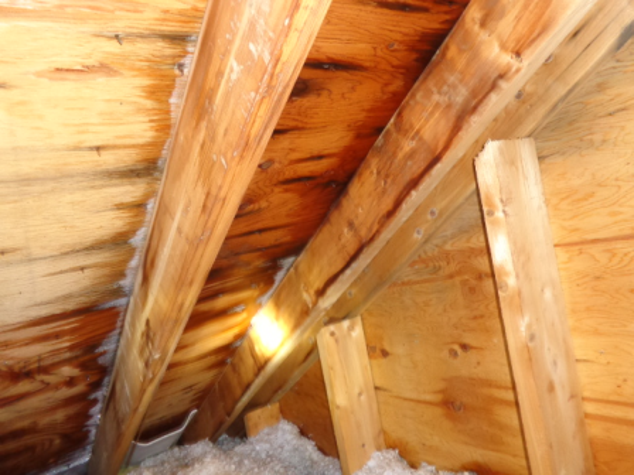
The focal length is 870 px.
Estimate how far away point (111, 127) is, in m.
1.305
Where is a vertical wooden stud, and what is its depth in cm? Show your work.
Position in the image: (262, 419)
Endpoints: (246, 429), (279, 407)
Apparent span = √((279 - 246)² + (429 - 407)²) = 40 px
Actual span ≈ 9.5 cm
Distance = focal length · actual span / apparent span = 870 · 9.5 / 40 = 206.6 cm
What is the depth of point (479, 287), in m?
1.637
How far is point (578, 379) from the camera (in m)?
1.531
